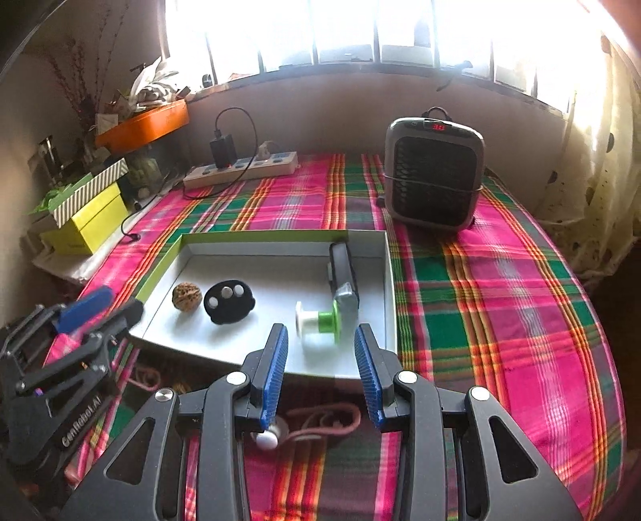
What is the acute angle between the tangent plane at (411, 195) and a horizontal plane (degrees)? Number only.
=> 85
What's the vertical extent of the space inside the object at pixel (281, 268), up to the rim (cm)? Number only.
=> 3
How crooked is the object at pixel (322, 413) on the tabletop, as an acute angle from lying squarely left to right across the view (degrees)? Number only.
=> 4
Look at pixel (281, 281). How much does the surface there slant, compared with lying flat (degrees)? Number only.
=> 2
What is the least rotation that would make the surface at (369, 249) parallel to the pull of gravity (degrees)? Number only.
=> 2
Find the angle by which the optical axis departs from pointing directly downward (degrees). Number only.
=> 48
